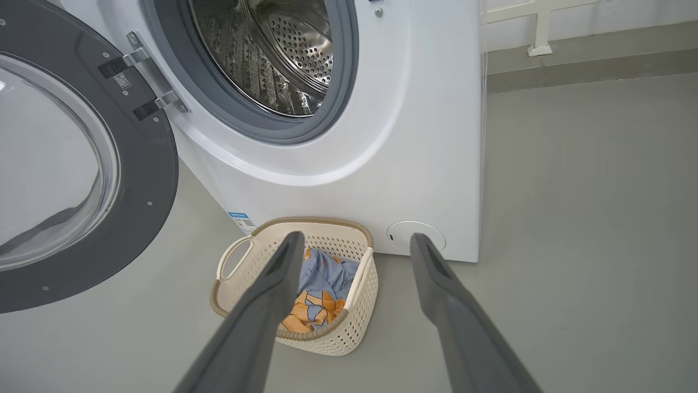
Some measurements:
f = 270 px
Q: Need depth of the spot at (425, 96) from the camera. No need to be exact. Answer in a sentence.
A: Seen from the camera, the spot at (425, 96) lies at a depth of 0.29 meters.
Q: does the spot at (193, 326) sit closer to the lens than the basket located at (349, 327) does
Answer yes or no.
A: no
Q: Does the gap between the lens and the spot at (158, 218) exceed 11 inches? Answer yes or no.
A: yes
